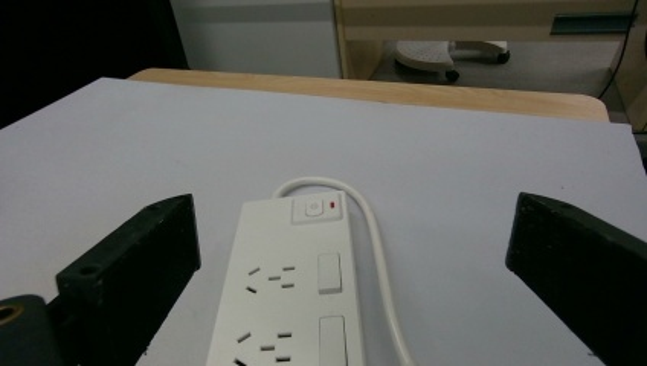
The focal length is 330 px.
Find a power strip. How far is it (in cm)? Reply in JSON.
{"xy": [283, 305], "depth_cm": 19.6}
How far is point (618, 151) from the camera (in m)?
0.289
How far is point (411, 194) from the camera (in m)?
0.286
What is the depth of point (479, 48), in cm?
187.2
